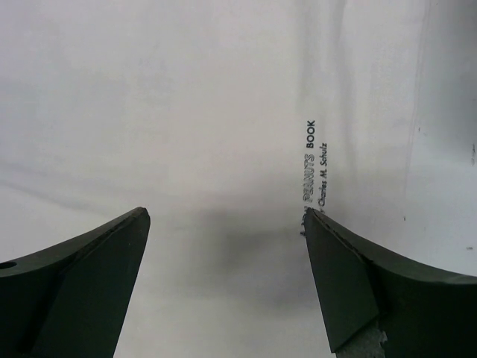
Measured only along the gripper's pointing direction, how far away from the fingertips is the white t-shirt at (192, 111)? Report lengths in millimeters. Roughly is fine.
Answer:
101 mm
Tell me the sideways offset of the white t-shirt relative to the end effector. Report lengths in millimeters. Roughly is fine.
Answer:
left by 29 mm
